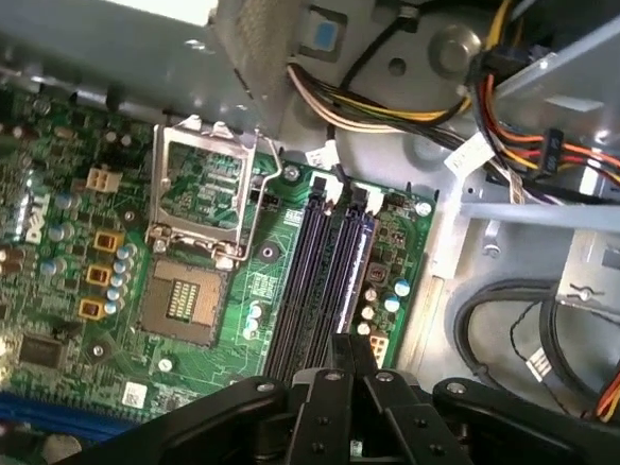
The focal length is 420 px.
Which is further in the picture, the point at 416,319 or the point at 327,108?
the point at 416,319

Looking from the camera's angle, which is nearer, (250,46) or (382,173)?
(250,46)

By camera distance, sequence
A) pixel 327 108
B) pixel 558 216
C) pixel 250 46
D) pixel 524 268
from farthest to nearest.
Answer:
pixel 524 268 > pixel 327 108 > pixel 558 216 > pixel 250 46

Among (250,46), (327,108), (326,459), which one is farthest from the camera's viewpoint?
(327,108)

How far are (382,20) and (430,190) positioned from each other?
9.5cm

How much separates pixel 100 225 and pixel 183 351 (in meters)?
0.080

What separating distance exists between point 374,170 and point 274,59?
9.1 cm

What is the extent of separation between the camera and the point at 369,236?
0.210 metres

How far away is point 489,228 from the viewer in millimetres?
218

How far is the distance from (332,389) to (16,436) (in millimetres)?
214

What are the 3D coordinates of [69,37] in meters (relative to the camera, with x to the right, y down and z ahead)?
(-0.065, -0.053, 0.114)

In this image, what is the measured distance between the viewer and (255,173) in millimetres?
214

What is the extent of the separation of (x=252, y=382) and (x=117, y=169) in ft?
0.504

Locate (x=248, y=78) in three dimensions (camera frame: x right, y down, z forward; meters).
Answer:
(-0.018, -0.045, 0.122)

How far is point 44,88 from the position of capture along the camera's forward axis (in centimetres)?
21.8

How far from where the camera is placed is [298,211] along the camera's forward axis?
8.73 inches

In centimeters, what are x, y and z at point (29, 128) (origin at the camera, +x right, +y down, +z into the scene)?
(-14.4, -5.3, 21.6)

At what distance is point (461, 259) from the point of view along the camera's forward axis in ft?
0.784

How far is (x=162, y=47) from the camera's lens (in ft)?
0.325

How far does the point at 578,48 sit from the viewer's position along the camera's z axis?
0.411ft

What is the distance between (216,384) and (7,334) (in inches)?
4.49

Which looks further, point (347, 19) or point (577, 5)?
point (347, 19)

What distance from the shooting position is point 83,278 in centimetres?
22.4
